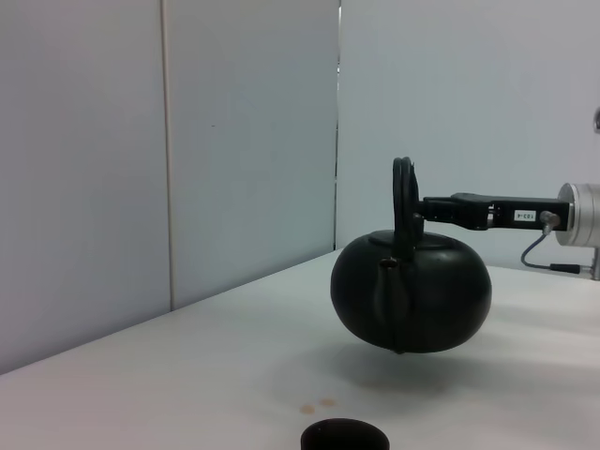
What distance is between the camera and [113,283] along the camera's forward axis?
0.583m

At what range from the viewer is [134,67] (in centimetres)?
57.0

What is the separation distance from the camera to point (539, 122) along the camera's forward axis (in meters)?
0.810

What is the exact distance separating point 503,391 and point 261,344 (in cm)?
22.2

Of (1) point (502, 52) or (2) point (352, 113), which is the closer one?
(1) point (502, 52)

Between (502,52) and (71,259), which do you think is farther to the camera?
(502,52)

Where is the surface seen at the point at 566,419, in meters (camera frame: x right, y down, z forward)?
(0.196, 0.138, 0.414)

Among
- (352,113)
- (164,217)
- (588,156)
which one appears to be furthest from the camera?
(352,113)

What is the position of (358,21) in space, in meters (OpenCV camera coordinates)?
(0.103, -0.328, 0.912)

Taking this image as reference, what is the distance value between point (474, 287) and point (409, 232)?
0.063m

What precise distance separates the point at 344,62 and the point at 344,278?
577mm

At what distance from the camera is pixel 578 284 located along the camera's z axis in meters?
0.770

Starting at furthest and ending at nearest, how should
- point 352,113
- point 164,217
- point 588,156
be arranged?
point 352,113 > point 588,156 > point 164,217

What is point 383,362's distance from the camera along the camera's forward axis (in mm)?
514

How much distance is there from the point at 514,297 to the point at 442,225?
224 mm

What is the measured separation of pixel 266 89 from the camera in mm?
766

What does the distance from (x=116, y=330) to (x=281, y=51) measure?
43.1cm

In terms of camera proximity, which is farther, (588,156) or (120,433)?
(588,156)

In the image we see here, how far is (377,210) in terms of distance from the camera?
0.954 meters

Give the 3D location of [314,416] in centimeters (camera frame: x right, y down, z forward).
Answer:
(1.5, 13.8, 41.8)

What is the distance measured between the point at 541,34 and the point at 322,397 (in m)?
0.612

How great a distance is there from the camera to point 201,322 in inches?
24.32

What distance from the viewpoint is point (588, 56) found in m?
0.768
